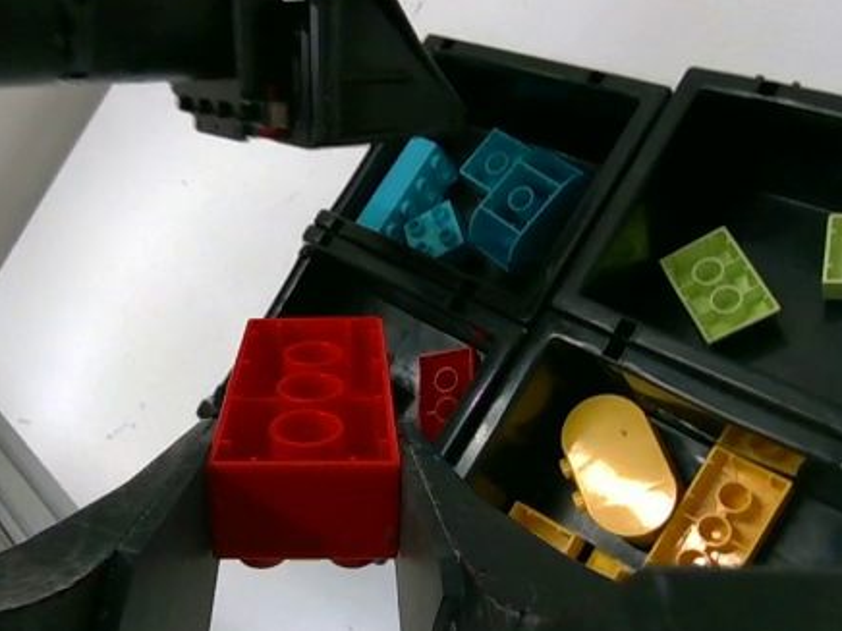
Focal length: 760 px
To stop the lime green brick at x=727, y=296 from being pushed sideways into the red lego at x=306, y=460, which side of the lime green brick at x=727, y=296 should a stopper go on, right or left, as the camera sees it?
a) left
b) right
a) left
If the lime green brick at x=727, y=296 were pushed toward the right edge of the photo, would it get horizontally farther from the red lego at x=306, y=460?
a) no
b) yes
b) yes
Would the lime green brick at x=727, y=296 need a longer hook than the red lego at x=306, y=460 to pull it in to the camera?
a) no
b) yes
b) yes
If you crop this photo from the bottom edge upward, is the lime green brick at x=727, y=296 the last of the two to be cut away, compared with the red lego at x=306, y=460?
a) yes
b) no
a) yes
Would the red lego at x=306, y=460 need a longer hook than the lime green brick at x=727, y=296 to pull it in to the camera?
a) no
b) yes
a) no
